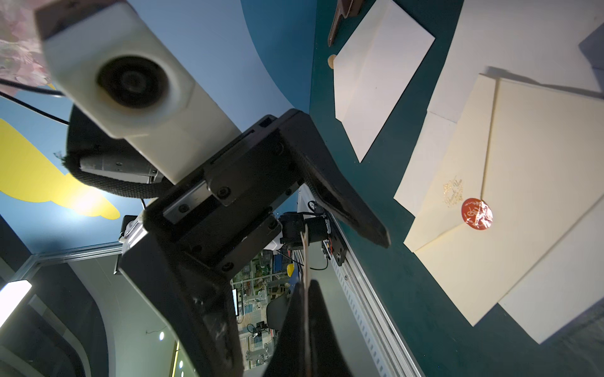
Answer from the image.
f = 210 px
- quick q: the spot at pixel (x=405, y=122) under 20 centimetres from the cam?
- No.
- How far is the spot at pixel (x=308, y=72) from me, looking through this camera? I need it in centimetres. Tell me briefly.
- Along the camera's viewing axis, the spot at pixel (x=308, y=72) is 66.5 centimetres out.
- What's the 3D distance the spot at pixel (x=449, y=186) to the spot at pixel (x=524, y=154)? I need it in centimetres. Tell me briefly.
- The spot at pixel (x=449, y=186) and the spot at pixel (x=524, y=154) are 7.3 centimetres apart.
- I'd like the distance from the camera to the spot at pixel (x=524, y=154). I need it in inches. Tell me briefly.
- The distance from the camera to the spot at pixel (x=524, y=154) is 6.9 inches.
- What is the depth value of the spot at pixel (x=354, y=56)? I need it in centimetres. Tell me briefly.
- The spot at pixel (x=354, y=56) has a depth from the camera of 36.8 centimetres.
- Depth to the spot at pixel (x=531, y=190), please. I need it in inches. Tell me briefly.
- Along the camera's viewing axis, the spot at pixel (x=531, y=190) is 6.8 inches out.
